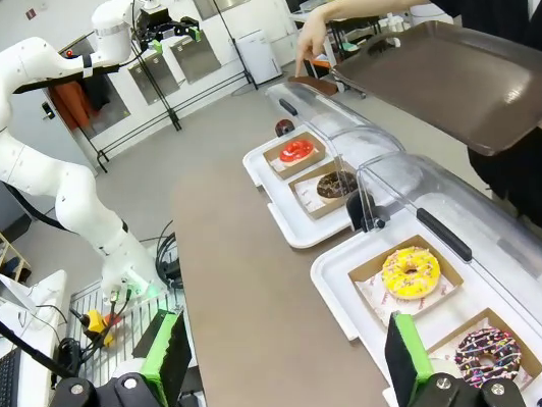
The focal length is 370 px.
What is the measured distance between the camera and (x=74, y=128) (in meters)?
3.73

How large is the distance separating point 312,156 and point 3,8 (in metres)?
3.94

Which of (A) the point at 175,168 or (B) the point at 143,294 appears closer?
(B) the point at 143,294

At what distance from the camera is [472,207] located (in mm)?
597

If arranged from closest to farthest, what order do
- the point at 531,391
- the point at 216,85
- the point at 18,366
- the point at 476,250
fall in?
the point at 531,391
the point at 476,250
the point at 18,366
the point at 216,85

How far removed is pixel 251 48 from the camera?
3.93m

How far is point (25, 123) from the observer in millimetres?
3312

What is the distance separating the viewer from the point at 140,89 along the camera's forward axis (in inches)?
152.00

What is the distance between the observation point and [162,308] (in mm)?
944

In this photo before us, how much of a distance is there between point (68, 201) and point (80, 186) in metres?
0.05

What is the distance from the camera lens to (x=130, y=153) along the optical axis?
390.3 cm

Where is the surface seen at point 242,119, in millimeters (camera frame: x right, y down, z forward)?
(-260, -779, 3387)

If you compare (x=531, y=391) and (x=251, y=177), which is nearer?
(x=531, y=391)

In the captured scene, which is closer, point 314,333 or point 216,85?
point 314,333

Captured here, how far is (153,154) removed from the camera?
3.60 metres

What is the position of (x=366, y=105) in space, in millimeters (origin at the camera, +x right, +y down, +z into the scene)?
(781, -807, 2908)

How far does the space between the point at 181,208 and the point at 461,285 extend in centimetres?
75.3

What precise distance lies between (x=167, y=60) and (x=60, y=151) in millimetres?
1552

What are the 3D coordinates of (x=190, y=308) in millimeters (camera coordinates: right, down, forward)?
(-164, 212, 718)

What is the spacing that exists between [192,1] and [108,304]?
11.605 ft

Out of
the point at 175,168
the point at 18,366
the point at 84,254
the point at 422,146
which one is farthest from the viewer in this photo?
the point at 175,168

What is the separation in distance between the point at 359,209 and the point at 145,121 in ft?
12.68

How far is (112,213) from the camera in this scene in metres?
0.95
